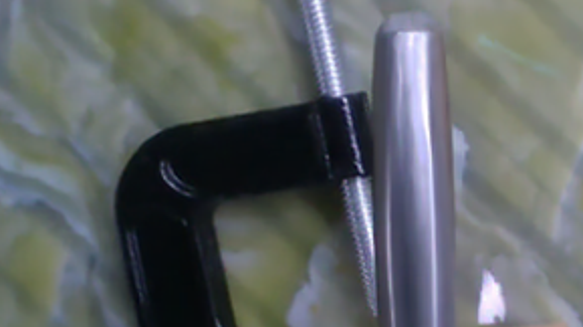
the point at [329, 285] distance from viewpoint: 43.7 cm.
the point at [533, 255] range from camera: 40.8 cm.
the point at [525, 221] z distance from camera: 40.9 cm.
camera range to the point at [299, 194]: 43.9 cm.
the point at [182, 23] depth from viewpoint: 44.8 cm.
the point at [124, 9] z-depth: 45.6 cm.
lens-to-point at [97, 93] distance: 46.3 cm.
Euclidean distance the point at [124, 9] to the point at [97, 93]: 4.2 cm.
